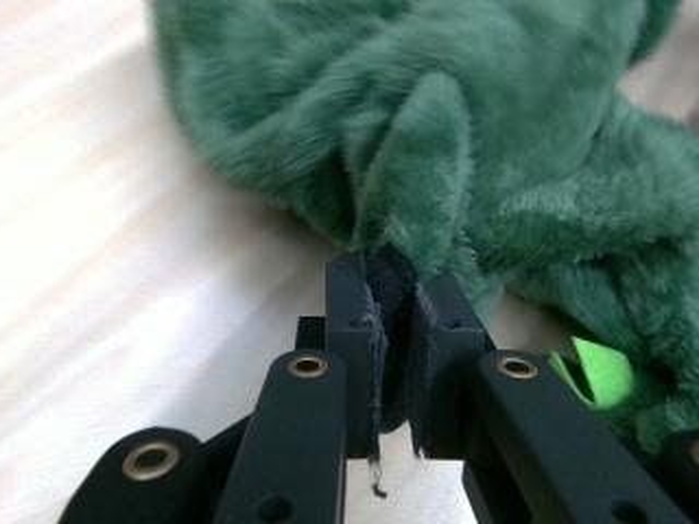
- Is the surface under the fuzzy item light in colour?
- Yes, it is.
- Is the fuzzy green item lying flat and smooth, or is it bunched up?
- It is bunched up, with folds in it.
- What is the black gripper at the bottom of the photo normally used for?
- It is used for grasping and holding objects.
- Checking: how far is the bright green tag at pixel x=601, y=372 from my camera right now?
- I'd estimate 11.5 centimeters.
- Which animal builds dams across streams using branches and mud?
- The beaver.
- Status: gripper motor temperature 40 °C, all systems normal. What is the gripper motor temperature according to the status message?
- The gripper motor temperature is 40 °C.
